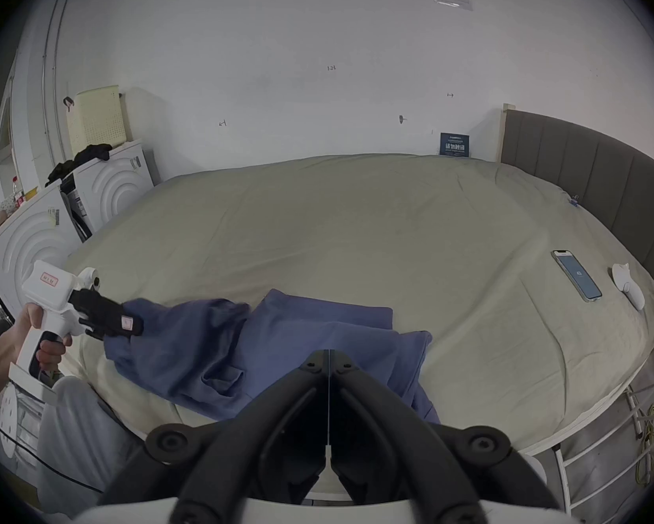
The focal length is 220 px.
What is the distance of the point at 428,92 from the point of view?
0.83 m

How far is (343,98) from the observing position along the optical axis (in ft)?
3.00

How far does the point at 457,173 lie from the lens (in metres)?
0.69

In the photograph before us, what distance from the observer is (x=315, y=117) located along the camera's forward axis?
0.99 metres

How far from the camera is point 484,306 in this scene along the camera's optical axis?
0.25m

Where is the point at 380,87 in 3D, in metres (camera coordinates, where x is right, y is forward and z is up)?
(0.259, 0.857, 0.852)

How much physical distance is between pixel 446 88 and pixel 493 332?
46.90 inches

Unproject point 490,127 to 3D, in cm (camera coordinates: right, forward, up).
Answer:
(90.6, 86.5, 73.8)

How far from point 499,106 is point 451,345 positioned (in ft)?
4.45

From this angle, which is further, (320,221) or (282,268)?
(320,221)

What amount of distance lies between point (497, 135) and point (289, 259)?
134.5cm

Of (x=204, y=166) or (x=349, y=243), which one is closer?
(x=349, y=243)

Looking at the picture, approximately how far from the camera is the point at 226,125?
1030mm

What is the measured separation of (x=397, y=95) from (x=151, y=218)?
1.21 m

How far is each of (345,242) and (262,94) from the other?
3.450 ft

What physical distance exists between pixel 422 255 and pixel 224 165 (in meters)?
1.27

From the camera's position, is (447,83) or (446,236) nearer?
(446,236)

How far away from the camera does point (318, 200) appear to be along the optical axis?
55.3cm

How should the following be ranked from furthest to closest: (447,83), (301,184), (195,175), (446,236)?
(195,175)
(447,83)
(301,184)
(446,236)

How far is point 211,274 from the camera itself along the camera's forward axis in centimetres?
35.5

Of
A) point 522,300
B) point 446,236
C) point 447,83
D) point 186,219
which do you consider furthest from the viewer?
point 447,83

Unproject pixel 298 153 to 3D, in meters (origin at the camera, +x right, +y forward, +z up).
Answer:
(-0.155, 1.110, 0.584)

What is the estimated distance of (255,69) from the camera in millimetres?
832
